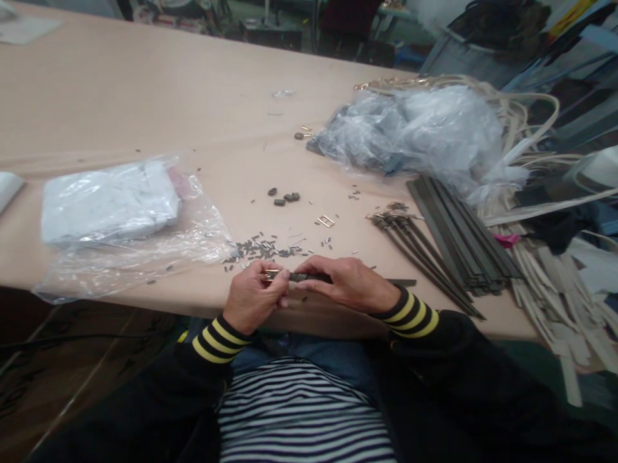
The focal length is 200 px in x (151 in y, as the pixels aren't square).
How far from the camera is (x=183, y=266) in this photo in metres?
0.28

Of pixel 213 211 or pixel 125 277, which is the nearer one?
pixel 125 277

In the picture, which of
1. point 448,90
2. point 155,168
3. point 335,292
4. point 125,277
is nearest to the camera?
point 335,292

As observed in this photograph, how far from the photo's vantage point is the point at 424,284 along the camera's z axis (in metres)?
0.34

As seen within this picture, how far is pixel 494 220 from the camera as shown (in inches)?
15.91

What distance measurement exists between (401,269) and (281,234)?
210mm

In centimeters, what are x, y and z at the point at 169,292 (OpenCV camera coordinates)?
(-19.2, 11.1, 26.1)

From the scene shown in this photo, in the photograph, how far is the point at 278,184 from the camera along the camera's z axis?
40.9cm

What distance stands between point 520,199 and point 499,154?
0.12 meters

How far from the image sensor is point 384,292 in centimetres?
20.6

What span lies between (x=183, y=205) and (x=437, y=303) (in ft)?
1.53

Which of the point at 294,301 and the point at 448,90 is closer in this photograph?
the point at 294,301

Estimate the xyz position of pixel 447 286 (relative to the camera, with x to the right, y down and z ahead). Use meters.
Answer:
(0.217, 0.116, 0.342)

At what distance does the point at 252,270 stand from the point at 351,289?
4.50 inches

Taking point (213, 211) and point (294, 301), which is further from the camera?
point (213, 211)

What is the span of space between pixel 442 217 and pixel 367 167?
0.666ft

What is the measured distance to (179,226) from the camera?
0.31 meters

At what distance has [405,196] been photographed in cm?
46.0

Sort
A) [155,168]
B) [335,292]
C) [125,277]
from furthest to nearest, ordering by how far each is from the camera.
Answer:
[155,168]
[125,277]
[335,292]

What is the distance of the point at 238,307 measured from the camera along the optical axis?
0.696ft

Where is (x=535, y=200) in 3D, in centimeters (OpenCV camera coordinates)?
(40.2, -7.5, 40.7)

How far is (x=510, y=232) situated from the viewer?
394mm

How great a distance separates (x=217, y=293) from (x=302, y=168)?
1.190 feet
